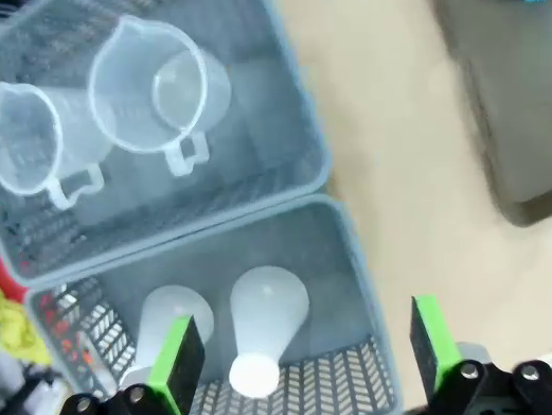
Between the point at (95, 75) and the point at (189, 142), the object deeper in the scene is the point at (189, 142).
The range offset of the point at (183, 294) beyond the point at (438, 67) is 6 cm.
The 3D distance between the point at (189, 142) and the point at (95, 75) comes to 13 cm.
